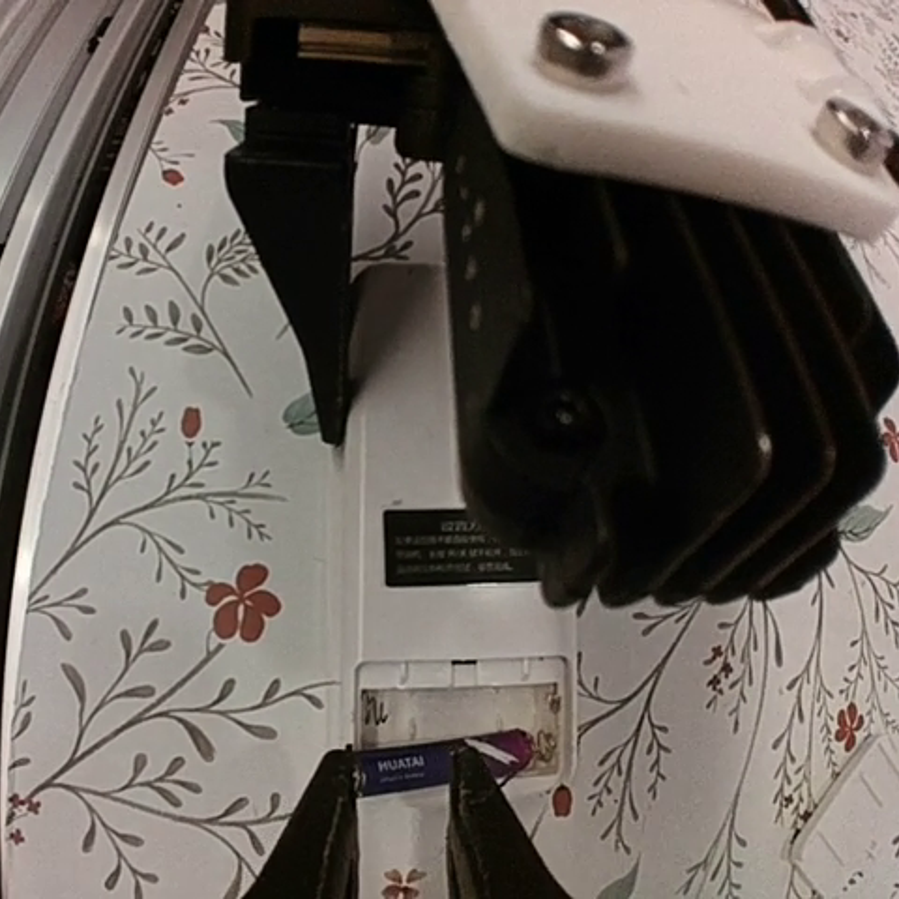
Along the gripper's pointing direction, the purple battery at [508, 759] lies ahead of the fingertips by 27 mm.
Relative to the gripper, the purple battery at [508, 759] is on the right.
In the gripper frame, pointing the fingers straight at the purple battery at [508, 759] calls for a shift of 25 mm to the right and 34 mm down.
